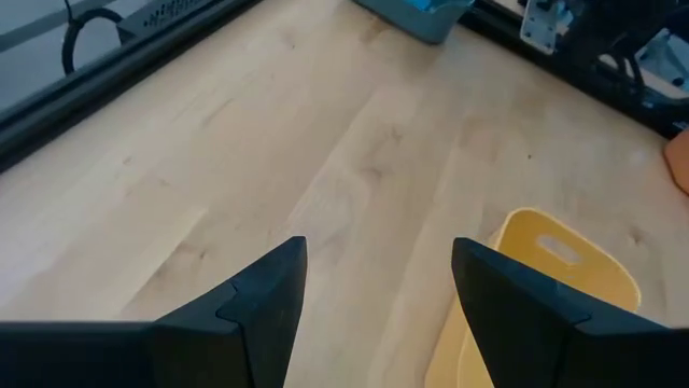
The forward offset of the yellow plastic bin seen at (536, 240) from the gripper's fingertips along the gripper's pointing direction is 130 mm.
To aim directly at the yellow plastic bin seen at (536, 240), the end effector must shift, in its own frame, down.
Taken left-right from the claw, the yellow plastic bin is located 127 mm to the right.
